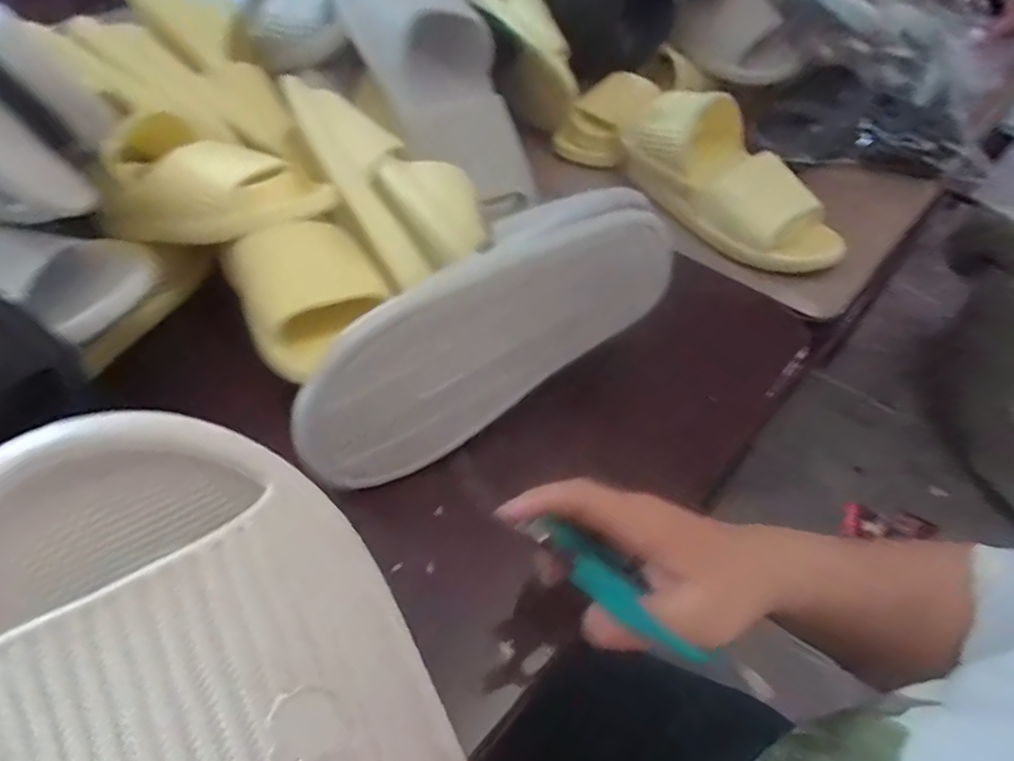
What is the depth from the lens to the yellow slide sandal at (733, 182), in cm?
57.8
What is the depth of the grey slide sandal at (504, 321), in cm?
40.3
